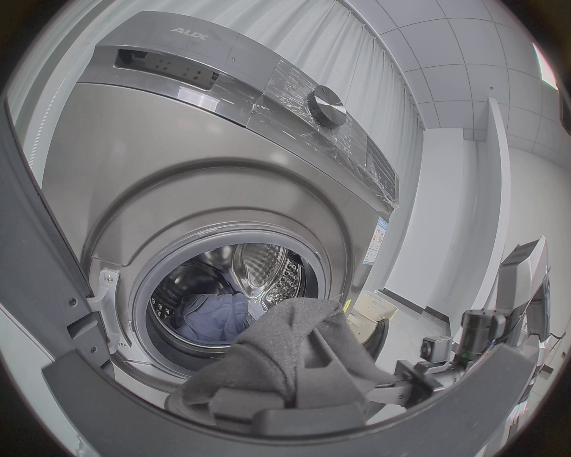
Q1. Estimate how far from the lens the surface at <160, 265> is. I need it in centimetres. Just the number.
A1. 13

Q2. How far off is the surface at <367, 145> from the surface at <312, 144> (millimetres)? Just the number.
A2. 131

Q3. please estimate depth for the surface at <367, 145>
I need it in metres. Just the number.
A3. 0.23

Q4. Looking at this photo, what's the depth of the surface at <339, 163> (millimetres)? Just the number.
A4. 202

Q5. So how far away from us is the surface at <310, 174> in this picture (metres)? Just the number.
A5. 0.18

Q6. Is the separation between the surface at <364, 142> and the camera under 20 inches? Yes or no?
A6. Yes.

